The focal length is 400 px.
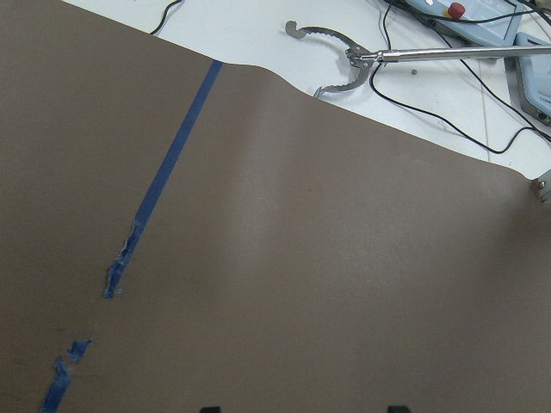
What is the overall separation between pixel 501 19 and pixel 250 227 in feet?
2.434

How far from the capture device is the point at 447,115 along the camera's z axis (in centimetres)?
63.8

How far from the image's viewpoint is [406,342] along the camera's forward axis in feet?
1.006

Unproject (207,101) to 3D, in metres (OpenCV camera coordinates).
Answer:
(-0.064, -0.100, 0.374)

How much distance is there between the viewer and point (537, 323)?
348 mm

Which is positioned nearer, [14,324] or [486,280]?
[14,324]

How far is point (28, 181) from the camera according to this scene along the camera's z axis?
0.290m

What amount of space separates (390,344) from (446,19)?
0.655m

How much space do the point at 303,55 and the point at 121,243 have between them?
0.446 meters

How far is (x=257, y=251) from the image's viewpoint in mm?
311

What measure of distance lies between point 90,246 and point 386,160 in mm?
278

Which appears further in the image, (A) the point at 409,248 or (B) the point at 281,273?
(A) the point at 409,248

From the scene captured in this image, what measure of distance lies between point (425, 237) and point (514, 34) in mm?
614

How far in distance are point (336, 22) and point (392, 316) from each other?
0.544 meters

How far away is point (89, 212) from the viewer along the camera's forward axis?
0.952 ft

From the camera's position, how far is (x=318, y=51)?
62.8 centimetres

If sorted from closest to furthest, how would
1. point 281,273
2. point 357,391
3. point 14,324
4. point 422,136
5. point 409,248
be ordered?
1. point 14,324
2. point 357,391
3. point 281,273
4. point 409,248
5. point 422,136

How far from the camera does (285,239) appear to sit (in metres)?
0.323

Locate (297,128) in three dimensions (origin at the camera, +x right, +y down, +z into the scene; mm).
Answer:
(21, -78, 388)

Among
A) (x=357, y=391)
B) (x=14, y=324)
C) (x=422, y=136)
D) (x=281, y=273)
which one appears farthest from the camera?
(x=422, y=136)

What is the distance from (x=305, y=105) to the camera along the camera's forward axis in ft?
1.335

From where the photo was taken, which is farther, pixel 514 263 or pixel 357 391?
pixel 514 263

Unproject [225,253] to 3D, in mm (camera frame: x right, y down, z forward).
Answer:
(-38, 34, 303)
